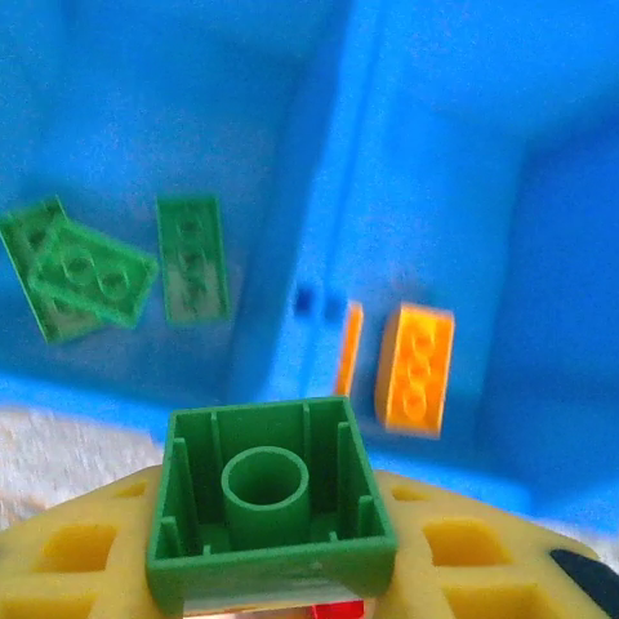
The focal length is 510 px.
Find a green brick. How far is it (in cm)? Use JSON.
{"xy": [271, 515], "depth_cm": 7.6}
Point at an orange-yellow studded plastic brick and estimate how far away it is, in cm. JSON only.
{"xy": [417, 344], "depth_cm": 27.2}
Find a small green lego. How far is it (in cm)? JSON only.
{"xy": [90, 271], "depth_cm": 22.5}
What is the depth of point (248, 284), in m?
0.265
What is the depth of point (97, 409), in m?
0.210
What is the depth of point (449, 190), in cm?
30.7
